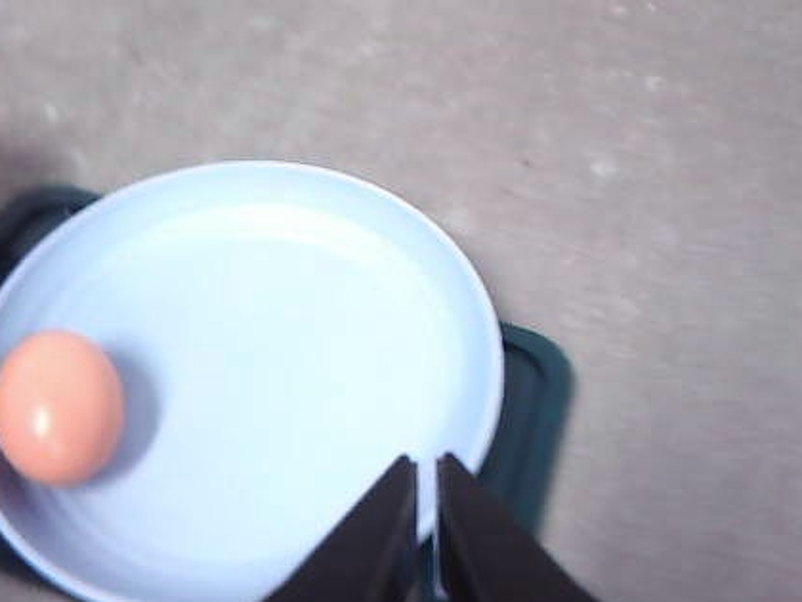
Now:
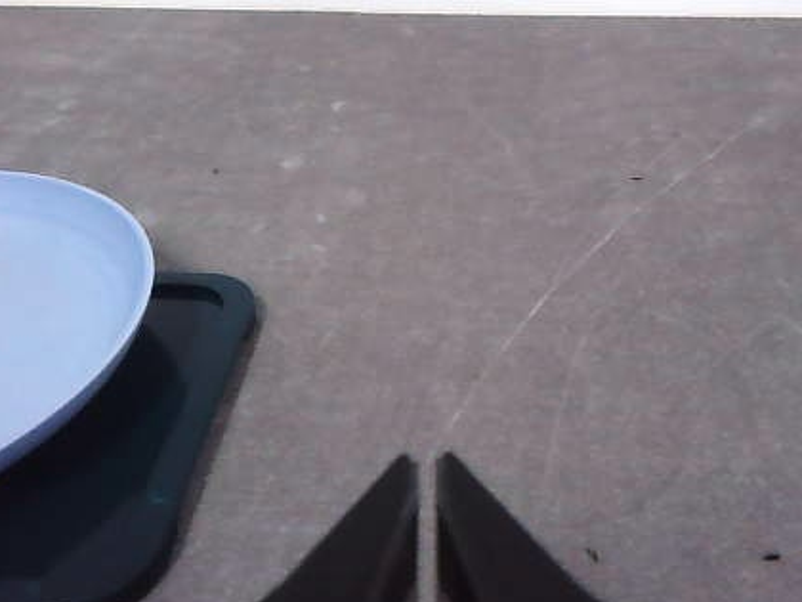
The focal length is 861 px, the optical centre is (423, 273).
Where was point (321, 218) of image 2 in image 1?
[633, 261]
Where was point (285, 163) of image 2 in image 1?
[597, 166]
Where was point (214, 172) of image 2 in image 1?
[527, 165]
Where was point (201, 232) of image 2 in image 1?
[515, 252]
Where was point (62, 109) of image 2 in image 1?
[374, 31]
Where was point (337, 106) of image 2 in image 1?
[652, 83]
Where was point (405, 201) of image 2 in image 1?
[721, 254]
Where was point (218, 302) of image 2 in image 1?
[538, 373]
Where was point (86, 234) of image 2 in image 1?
[428, 271]
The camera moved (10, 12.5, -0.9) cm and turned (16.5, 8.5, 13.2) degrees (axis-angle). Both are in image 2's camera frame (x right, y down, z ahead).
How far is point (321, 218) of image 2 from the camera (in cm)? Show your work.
In image 1: (633, 261)
Lens distortion: small
Without the rotation = (633, 261) rotated by (-16.5, -8.5, -13.2) degrees = (527, 476)
Parallax in y = 476 - 218 = 258 px
Pixels from centre = 476 - 273 = 203 px
Depth = (focal length * move down - pixels from centre * move ahead) / parallax = (861 * 12.5 - 203 * (-0.9)) / 258 = (10762.5 - (-182.7)) / 258 = 10945.2 / 258 = 42.4 cm
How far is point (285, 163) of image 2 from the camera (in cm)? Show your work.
In image 1: (597, 166)
Lens distortion: small
Without the rotation = (597, 166) rotated by (-16.5, -8.5, -13.2) degrees = (467, 392)
Parallax in y = 392 - 163 = 229 px
Pixels from centre = 392 - 273 = 119 px
Depth = (focal length * move down - pixels from centre * move ahead) / parallax = (861 * 12.5 - 119 * (-0.9)) / 229 = (10762.5 - (-107.1)) / 229 = 10869.6 / 229 = 47.5 cm
